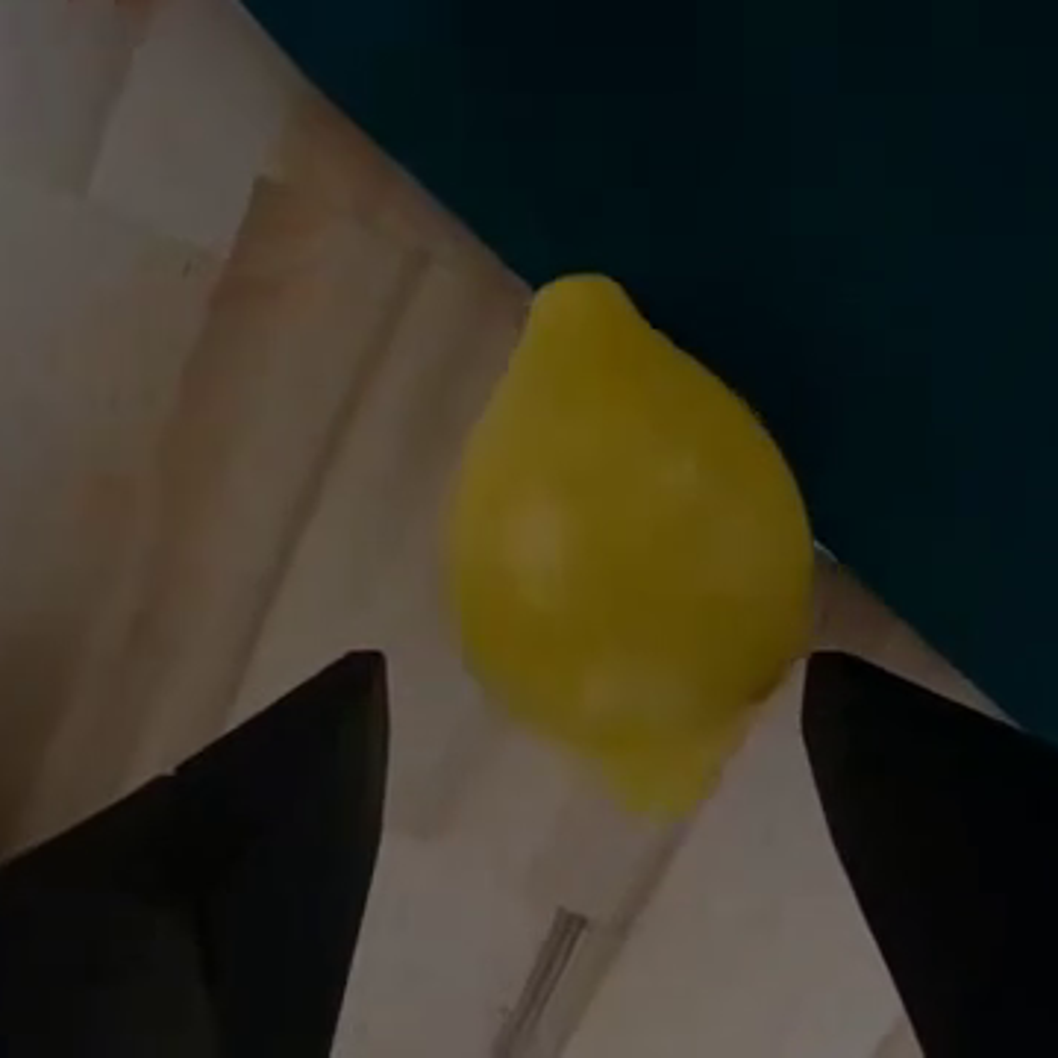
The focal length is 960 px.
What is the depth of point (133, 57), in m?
0.130
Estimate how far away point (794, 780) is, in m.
0.139
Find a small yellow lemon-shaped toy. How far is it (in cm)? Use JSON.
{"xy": [627, 545], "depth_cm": 10.5}
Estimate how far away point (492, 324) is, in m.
0.131
